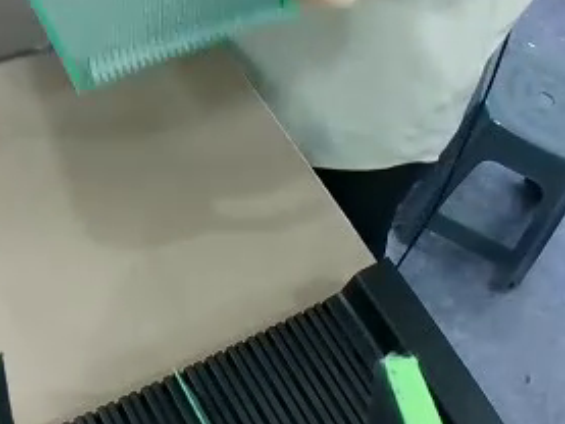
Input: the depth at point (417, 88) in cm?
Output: Its depth is about 62.4 cm.
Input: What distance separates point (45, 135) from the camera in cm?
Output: 56.8 cm from the camera.
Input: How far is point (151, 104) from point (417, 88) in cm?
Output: Just about 22.9 cm.
